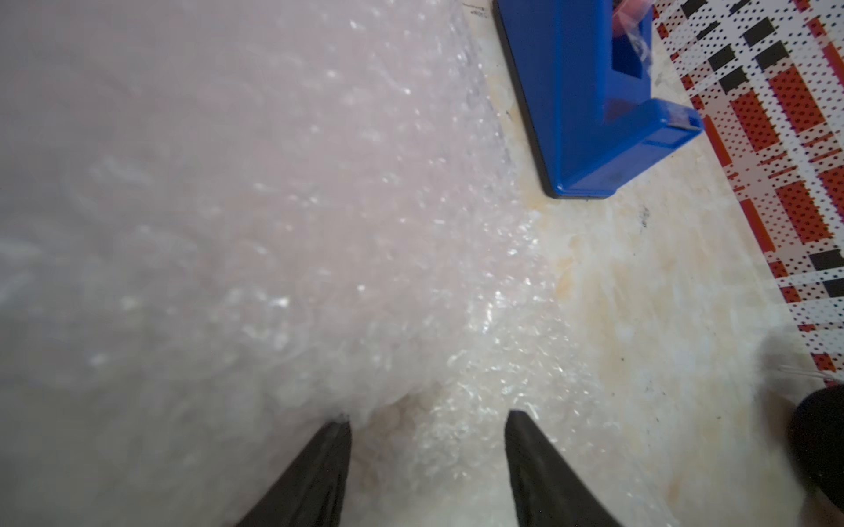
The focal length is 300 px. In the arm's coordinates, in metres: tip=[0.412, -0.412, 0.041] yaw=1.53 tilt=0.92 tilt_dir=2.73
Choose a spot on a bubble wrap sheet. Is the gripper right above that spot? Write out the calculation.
Bubble wrap sheet: at (271, 262)
Spot straight below the gripper: (400, 420)
Gap right in the image ≈ -0.053 m
Gap up in the image ≈ 0.051 m
Image right, in the arm's axes = (cos(yaw), sin(yaw)) = (cos(1.53), sin(1.53)) = (0.041, 0.999)
Image up, in the arm's axes = (-sin(yaw), cos(yaw)) = (-0.999, 0.041)
Move = gap right · image right + gap up · image up = -0.053 · (0.041, 0.999) + 0.051 · (-0.999, 0.041) = (-0.053, -0.051) m
Goal = tip + move = (0.412, -0.412) + (-0.053, -0.051) = (0.359, -0.463) m
Length of the move = √((-0.053)² + (-0.051)²) = 0.074 m
Lined up (within 0.02 m)? 0.074 ≥ 0.02, so no
